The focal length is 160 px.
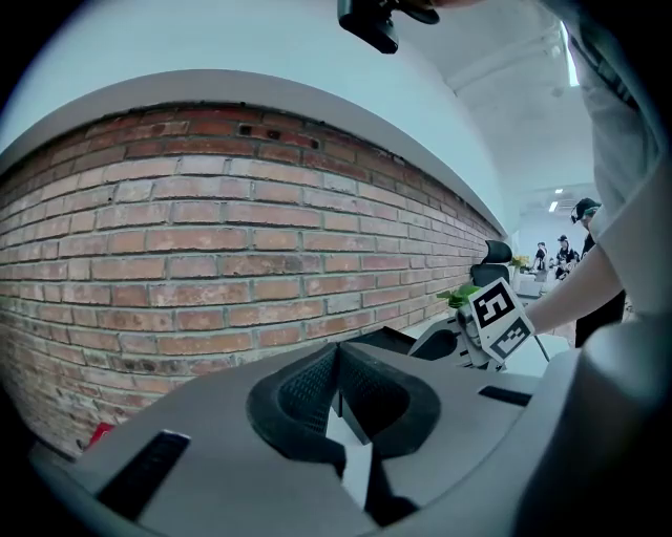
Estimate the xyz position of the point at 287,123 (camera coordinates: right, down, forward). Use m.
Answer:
(-0.144, -0.420, 0.357)

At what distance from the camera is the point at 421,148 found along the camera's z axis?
449mm

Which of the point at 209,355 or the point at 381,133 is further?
the point at 381,133

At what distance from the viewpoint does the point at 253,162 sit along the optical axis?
32.7 centimetres

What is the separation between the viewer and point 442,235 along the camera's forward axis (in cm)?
74.9

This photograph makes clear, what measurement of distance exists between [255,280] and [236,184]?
0.23 metres

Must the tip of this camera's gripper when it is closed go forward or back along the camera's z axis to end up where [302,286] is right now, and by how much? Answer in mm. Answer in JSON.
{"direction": "forward", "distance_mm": 286}

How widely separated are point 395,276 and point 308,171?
1.486 ft

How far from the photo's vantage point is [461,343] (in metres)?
0.19

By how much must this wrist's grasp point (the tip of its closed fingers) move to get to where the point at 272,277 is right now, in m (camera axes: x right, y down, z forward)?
(-0.160, -0.027, 0.250)

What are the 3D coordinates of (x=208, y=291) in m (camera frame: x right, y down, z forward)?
(-0.282, 0.055, 0.291)

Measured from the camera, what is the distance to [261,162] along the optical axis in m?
0.34

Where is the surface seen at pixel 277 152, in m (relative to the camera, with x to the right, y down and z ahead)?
(-0.156, -0.304, 0.353)

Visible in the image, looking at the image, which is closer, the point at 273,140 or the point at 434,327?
the point at 434,327

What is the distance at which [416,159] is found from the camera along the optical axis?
526mm

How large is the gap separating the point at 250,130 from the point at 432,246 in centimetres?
83.1

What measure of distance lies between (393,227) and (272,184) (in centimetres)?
42.4

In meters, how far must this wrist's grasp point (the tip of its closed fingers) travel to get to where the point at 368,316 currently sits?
0.42

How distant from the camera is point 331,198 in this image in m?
0.43

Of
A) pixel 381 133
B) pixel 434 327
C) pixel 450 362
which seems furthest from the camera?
pixel 381 133

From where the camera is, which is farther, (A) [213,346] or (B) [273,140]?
(B) [273,140]

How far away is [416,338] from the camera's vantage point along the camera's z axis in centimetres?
52.6

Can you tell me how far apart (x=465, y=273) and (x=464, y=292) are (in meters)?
0.59

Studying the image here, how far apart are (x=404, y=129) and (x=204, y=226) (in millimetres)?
626

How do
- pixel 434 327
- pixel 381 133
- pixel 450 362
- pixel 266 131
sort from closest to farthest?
pixel 450 362 → pixel 434 327 → pixel 266 131 → pixel 381 133

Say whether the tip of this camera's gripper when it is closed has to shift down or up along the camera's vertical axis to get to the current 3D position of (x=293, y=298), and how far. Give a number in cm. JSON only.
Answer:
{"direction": "down", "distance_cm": 2.7}

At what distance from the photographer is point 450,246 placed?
804 mm
